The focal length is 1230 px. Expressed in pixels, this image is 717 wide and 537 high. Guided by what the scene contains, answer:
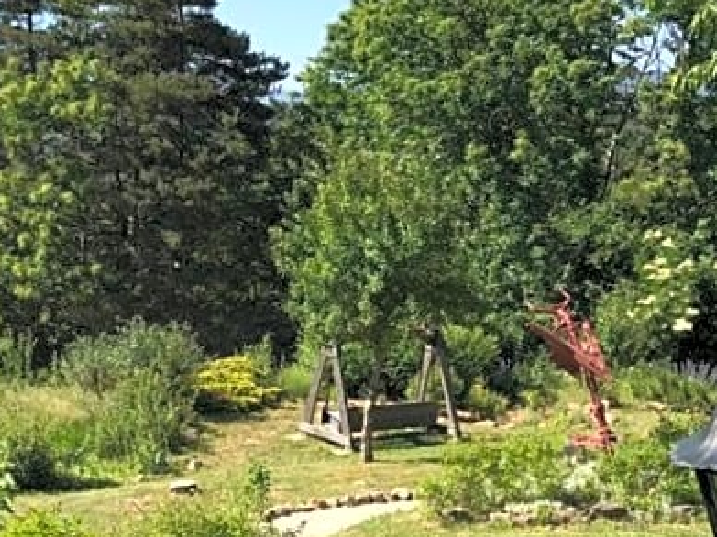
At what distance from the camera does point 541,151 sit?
2162 centimetres

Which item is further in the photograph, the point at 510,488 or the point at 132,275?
the point at 132,275

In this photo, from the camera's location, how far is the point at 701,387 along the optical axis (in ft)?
52.7

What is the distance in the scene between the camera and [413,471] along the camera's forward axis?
12331 mm

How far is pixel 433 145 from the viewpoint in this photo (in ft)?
72.3

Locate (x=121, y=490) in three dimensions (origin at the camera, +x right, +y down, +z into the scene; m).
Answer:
(-2.27, 2.12, 11.52)

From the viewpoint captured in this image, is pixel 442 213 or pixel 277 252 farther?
pixel 277 252

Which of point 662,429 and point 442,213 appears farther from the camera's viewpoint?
point 442,213

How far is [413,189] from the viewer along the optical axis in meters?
15.4

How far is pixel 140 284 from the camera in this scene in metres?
23.7

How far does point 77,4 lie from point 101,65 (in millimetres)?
2398

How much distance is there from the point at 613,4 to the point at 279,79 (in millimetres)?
9001

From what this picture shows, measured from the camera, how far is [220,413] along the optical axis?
1725cm

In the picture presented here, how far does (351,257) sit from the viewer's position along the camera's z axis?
587 inches

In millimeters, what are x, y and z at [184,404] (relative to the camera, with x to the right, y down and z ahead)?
(-2215, 1722, 15407)

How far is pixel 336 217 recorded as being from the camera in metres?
15.1

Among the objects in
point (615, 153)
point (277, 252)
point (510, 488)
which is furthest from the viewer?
point (615, 153)

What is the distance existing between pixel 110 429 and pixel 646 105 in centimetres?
1179

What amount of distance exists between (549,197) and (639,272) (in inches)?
93.6

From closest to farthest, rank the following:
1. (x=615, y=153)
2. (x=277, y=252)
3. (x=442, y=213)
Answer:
(x=442, y=213), (x=277, y=252), (x=615, y=153)

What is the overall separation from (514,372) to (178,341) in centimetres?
513

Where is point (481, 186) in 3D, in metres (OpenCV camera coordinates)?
(2.12, -1.41, 21.85)

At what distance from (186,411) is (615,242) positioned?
8.78 m
